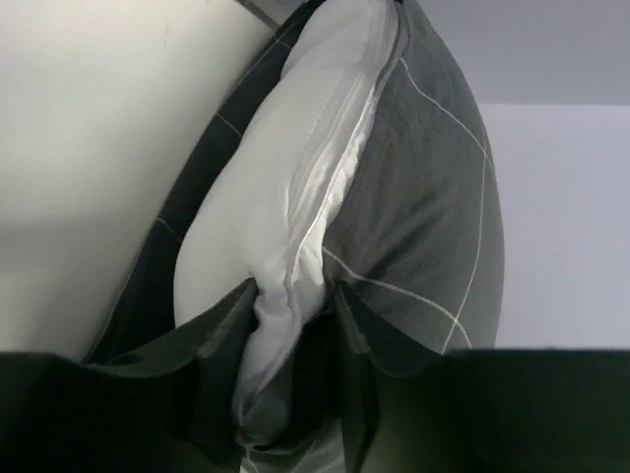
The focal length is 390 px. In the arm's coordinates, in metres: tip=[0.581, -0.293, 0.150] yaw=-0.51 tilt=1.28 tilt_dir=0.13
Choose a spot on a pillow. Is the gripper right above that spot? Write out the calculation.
Pillow: at (267, 197)
Spot straight below the gripper: (94, 255)
Offset right in the picture ≈ -0.012 m (measured parallel to the ground, though from here the point appears right of the landing spot)
Offset up in the picture ≈ 0.036 m
Picture right, in the arm's axes = (cos(yaw), sin(yaw)) = (cos(-0.51), sin(-0.51)) = (0.873, -0.488)
Picture up, in the arm's axes = (-sin(yaw), cos(yaw)) = (0.488, 0.873)
Move = offset right * picture right + offset up * picture up = -0.012 * (0.873, -0.488) + 0.036 * (0.488, 0.873) = (0.007, 0.037) m
Goal = tip + move = (0.581, -0.293) + (0.007, 0.037) = (0.588, -0.256) m
Distance to move = sqrt(0.007^2 + 0.037^2) = 0.038 m
Lined up (within 0.02 m)? 0.038 >= 0.02, so no
